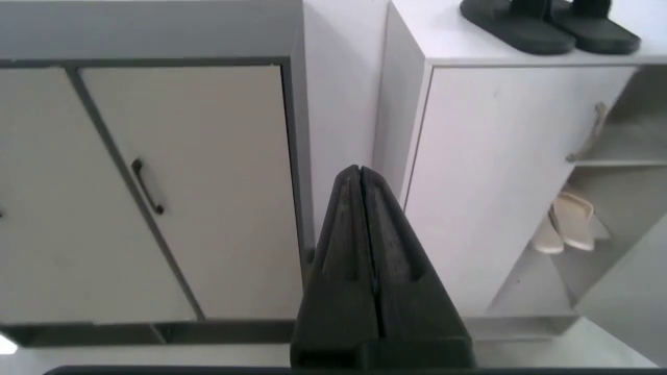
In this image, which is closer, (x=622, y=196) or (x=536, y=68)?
(x=536, y=68)

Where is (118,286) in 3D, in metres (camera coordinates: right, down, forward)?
(-0.465, 0.205, 0.749)

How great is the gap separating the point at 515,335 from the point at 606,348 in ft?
0.849

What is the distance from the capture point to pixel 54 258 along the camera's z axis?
676 millimetres

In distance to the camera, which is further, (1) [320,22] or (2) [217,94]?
(1) [320,22]

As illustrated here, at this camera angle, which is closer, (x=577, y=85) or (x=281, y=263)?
(x=577, y=85)

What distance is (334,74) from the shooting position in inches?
28.99

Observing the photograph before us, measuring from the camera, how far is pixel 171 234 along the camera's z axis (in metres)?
0.630

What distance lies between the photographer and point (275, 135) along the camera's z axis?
48.6 centimetres

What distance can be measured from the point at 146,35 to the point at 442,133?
42.8 cm

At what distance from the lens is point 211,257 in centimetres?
68.2

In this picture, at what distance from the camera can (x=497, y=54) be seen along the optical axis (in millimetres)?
425

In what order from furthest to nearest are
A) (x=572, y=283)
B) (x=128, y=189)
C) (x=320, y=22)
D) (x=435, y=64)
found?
(x=572, y=283)
(x=320, y=22)
(x=128, y=189)
(x=435, y=64)

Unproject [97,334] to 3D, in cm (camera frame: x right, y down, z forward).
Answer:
(-64.8, 39.4, 95.0)

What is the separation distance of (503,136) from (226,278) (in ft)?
1.963

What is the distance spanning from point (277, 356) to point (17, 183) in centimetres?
71.9

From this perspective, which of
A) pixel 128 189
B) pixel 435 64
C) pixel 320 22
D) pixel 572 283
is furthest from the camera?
pixel 572 283

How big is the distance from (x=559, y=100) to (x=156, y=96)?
543 mm

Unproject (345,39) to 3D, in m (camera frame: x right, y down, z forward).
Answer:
(0.032, -0.314, 0.687)

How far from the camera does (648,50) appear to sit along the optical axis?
464 mm

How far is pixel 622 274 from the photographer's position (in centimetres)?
75.3

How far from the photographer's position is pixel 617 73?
44.1 cm

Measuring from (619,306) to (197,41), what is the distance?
103.1 cm
